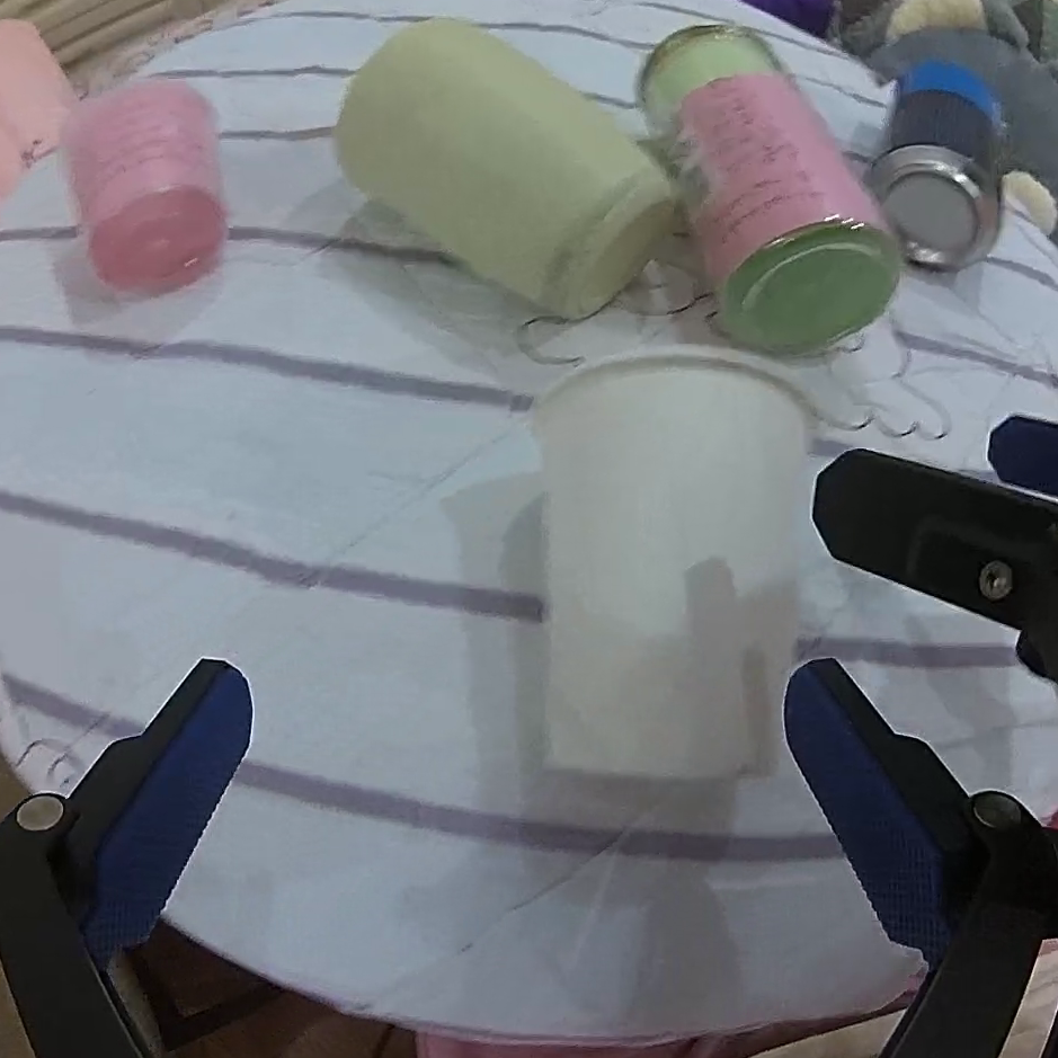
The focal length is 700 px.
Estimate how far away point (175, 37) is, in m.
1.13
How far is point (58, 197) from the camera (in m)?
0.27
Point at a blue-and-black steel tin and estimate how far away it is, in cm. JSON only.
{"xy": [941, 166], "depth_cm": 22.2}
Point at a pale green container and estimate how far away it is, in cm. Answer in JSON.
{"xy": [501, 166], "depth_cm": 19.9}
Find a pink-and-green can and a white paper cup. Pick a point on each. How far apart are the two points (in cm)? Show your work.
Pink-and-green can: at (772, 194), depth ≈ 19.3 cm
White paper cup: at (670, 571), depth ≈ 13.5 cm
Offset in the image plane ≈ 11.7 cm
Depth offset = 19.3 - 13.5 = 5.8 cm
Distance = sqrt(offset in the image plane^2 + depth offset^2) = sqrt(11.7^2 + 5.8^2) = 13.1 cm
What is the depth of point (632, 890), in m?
0.15
